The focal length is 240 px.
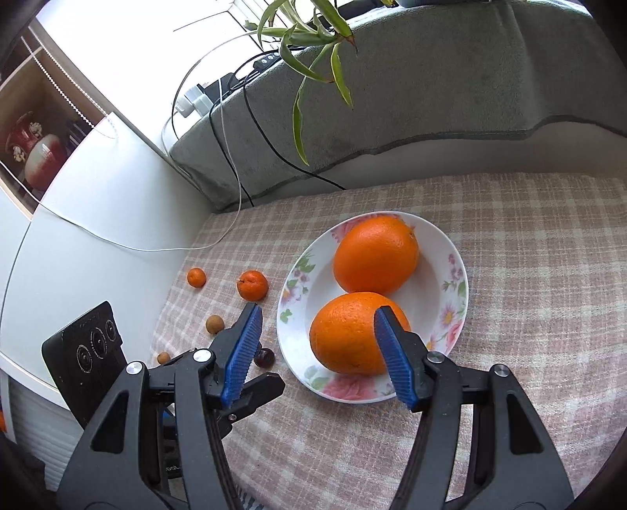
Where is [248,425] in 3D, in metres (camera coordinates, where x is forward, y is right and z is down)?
(0.208, -0.074, 0.199)

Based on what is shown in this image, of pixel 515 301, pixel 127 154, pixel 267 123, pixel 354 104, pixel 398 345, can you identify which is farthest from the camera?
pixel 127 154

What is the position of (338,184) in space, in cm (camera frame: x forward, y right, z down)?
(37.4, 3.7, -10.1)

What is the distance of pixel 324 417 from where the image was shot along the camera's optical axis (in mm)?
180

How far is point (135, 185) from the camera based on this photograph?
42.2 cm

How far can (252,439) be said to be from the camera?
7.75 inches

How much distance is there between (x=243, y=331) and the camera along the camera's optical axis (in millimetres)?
95

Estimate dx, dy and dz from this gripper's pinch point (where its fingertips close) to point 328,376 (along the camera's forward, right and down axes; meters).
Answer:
(0.053, 0.010, 0.071)

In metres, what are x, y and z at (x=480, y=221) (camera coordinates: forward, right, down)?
(0.201, 0.166, -0.026)

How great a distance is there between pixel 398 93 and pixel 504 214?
17.1 cm

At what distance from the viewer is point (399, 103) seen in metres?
0.228

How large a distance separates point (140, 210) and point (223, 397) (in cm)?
54.1

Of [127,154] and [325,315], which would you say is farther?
[127,154]

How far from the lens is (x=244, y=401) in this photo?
0.113m

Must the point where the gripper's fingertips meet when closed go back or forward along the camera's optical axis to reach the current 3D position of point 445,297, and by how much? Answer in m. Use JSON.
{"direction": "forward", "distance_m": 0.037}

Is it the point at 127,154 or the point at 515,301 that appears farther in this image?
the point at 127,154

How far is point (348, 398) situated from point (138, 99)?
0.693 m

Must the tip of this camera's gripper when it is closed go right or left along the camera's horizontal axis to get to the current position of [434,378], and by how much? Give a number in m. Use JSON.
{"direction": "right", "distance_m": 0.038}

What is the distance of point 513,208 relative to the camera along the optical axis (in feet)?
0.598

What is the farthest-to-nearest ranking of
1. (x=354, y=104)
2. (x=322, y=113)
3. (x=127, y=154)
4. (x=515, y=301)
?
(x=127, y=154) > (x=322, y=113) > (x=354, y=104) > (x=515, y=301)

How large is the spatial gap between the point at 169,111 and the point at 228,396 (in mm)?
650

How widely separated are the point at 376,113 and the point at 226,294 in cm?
33.7

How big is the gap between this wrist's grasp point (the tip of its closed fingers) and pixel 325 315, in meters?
0.029

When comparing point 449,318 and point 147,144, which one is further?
point 147,144

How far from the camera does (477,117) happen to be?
179 mm

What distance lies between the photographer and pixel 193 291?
0.427 m

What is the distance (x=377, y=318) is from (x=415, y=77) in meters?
0.237
